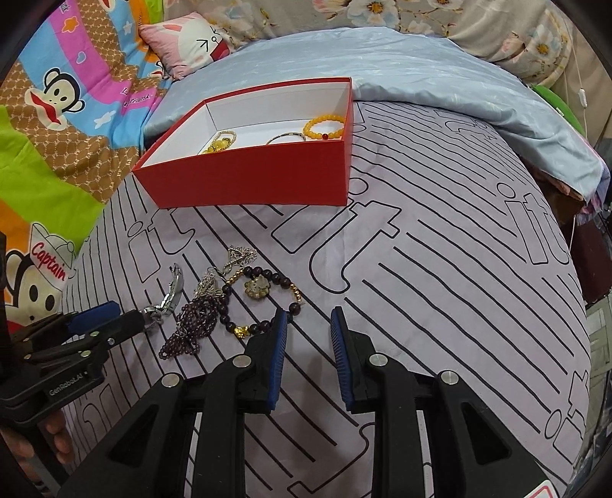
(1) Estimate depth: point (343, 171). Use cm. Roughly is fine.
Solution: 17 centimetres
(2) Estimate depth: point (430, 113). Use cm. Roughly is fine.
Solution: 28 centimetres
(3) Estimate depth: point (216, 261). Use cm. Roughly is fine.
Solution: 19 centimetres
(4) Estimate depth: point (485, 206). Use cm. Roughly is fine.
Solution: 18 centimetres
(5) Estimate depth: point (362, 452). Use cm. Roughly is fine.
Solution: 11 centimetres
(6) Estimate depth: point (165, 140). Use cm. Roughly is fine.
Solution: 24 centimetres
